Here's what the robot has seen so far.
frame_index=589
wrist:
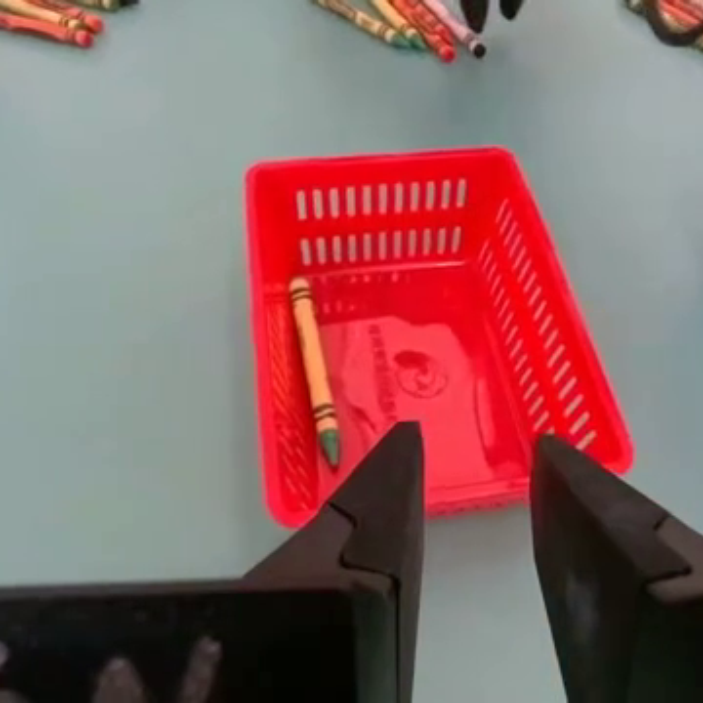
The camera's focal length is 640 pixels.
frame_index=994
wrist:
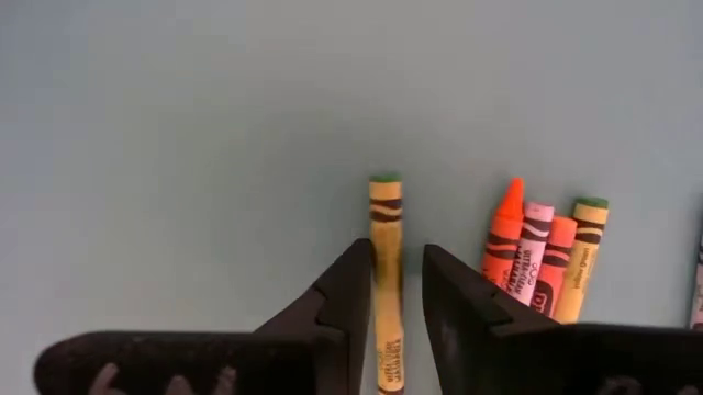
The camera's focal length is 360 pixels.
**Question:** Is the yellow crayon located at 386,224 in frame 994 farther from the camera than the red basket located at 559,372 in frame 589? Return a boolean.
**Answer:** False

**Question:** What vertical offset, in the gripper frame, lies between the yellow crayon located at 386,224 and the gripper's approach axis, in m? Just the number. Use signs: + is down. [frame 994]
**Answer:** -0.017

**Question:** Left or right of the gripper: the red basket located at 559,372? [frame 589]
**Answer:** right

